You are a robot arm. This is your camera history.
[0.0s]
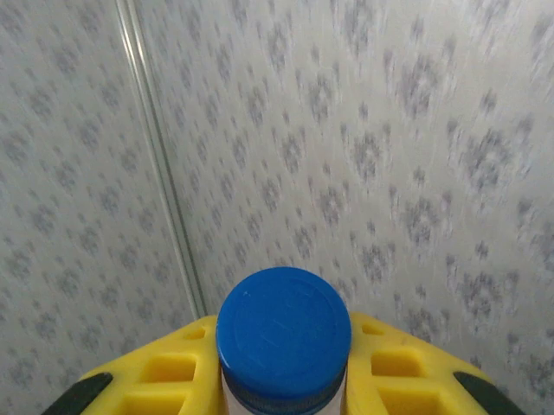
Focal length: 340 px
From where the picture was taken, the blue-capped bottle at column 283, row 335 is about 6.8 cm away.
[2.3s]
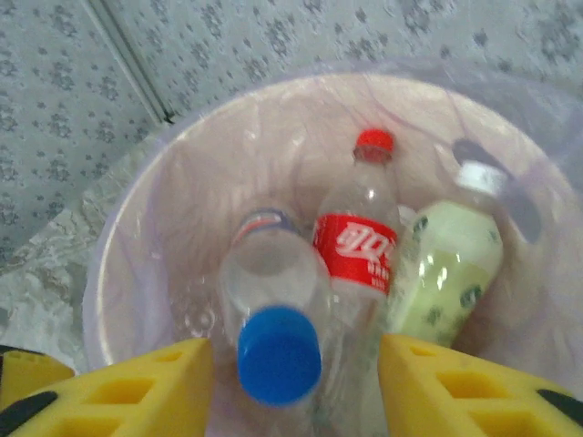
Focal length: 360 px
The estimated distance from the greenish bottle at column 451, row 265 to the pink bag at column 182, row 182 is 18.7 cm.
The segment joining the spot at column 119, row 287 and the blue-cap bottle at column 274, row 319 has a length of 12.1 cm.
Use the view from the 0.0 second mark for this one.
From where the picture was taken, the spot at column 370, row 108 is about 34.2 cm away.
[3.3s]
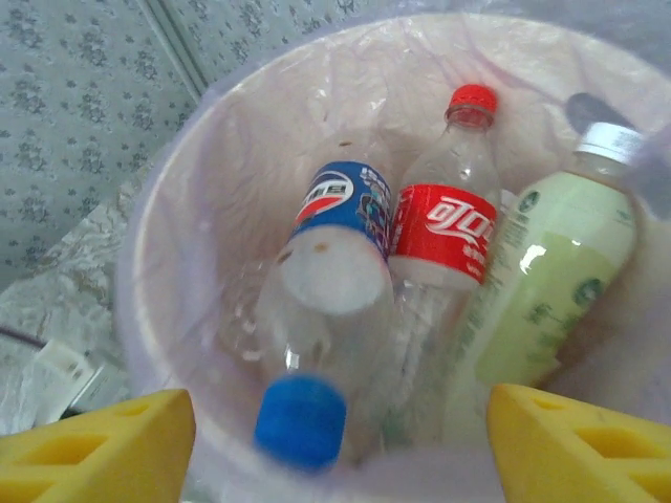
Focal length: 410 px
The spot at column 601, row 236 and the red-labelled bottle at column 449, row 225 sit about 7.3 cm from each other.
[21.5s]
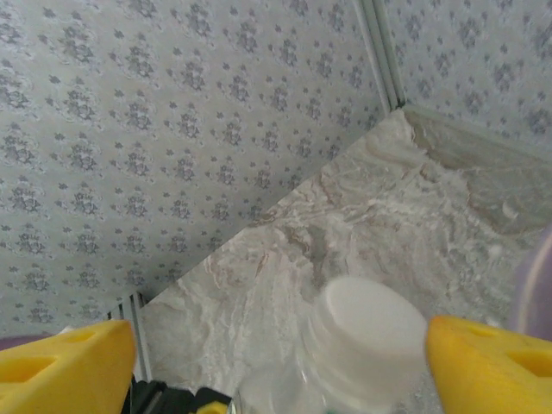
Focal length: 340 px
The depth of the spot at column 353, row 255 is 54.7 cm.
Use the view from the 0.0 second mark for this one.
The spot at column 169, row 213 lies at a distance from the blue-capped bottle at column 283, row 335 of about 72.2 cm.
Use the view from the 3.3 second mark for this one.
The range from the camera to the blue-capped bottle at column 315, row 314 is 17.0 cm.
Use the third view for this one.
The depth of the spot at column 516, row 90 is 27.4 cm.
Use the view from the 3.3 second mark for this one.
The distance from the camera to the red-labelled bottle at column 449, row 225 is 22.3 cm.
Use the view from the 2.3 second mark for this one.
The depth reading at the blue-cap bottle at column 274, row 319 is 11.8 cm.
